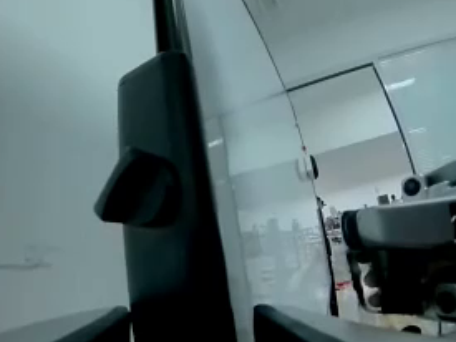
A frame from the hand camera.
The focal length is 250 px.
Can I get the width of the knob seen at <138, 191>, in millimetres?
29 mm
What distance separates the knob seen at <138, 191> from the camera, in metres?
0.094 m
